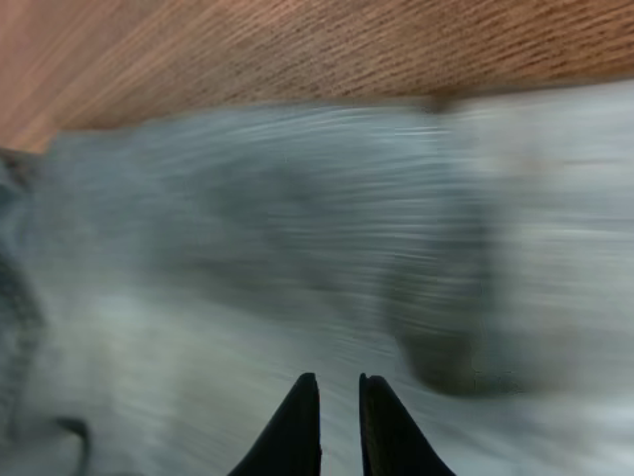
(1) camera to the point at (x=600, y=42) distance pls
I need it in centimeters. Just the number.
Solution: 8.4
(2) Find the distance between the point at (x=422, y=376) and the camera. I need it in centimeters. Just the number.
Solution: 12.1
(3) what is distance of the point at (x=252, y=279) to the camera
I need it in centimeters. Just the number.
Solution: 16.1
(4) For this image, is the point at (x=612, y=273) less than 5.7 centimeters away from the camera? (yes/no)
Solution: No
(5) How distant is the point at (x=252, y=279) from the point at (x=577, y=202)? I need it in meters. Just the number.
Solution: 0.110
